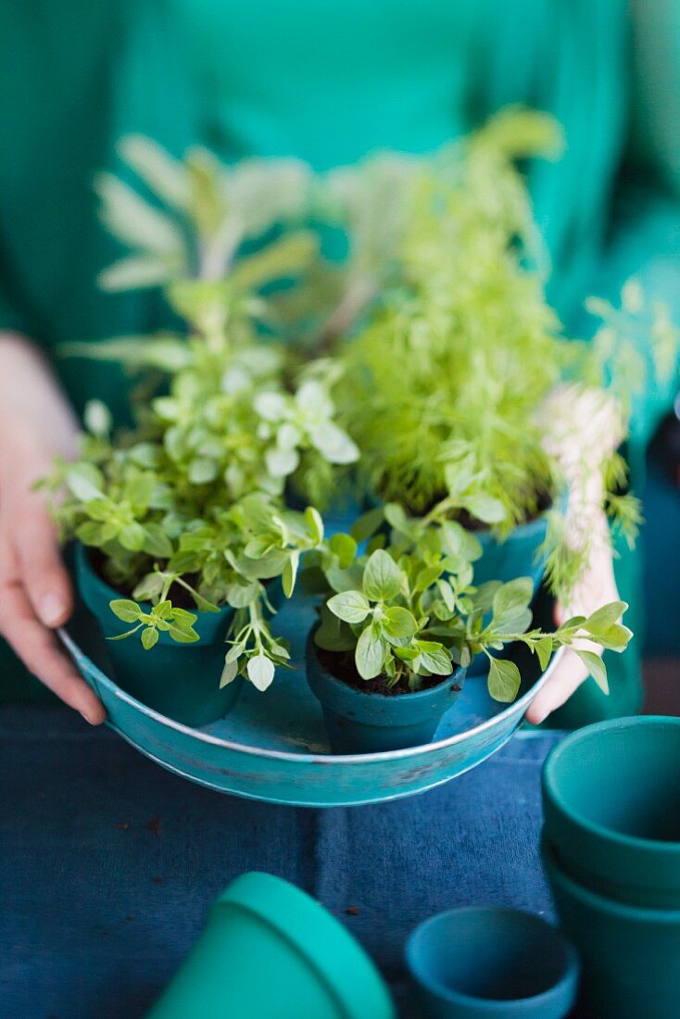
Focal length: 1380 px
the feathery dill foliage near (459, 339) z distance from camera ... 76.9 centimetres
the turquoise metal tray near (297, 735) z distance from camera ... 65.7 centimetres
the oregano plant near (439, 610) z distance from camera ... 61.9 centimetres
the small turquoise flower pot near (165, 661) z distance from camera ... 64.6 centimetres
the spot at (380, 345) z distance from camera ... 78.2 centimetres
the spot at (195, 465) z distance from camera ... 70.5 centimetres
